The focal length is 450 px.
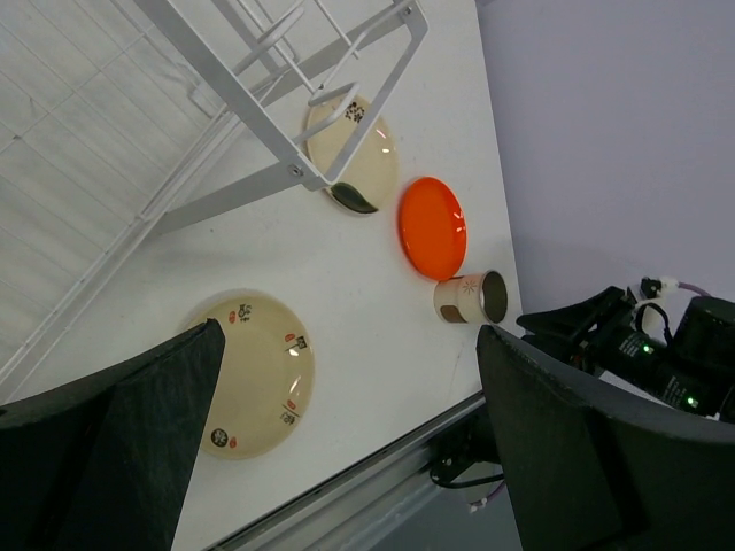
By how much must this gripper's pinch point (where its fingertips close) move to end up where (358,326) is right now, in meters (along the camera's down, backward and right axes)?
(0.041, -0.400, -0.003)

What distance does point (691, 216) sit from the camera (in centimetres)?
69.8

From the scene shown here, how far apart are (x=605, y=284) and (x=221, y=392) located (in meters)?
0.687

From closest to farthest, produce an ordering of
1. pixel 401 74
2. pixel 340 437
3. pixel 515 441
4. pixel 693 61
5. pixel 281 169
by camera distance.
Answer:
pixel 515 441, pixel 281 169, pixel 401 74, pixel 340 437, pixel 693 61

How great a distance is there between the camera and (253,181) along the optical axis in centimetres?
22.7

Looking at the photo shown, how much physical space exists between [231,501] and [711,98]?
0.836 m

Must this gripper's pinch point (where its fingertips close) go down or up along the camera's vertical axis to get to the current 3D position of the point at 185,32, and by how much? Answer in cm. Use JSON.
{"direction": "up", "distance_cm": 11.2}

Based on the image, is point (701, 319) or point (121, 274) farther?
point (701, 319)

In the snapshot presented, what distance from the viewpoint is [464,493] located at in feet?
2.185

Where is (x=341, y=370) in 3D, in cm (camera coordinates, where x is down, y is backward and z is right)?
(10.7, -52.3, -2.8)

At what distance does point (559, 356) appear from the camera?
0.519 metres

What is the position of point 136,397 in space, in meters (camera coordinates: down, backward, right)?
(0.026, -0.096, -0.049)

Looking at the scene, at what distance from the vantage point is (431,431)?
61.9 cm

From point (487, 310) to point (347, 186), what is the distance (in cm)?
26.0

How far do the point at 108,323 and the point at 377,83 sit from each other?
0.459 meters

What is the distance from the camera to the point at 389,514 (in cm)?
55.3

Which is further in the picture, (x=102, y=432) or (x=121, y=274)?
(x=121, y=274)

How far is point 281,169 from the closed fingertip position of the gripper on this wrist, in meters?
0.098

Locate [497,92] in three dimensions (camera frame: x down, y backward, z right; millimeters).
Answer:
(-371, -892, 263)

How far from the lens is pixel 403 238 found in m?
0.615

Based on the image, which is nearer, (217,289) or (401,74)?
(401,74)

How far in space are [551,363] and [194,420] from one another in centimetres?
9.7

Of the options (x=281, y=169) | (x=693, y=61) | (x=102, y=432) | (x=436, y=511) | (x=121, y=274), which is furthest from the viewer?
(x=693, y=61)

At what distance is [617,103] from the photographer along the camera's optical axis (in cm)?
75.0

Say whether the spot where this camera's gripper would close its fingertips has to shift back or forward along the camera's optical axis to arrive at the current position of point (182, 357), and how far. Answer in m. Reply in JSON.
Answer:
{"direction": "back", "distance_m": 0.031}

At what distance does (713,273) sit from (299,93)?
26.41 inches

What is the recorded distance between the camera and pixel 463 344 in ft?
2.317
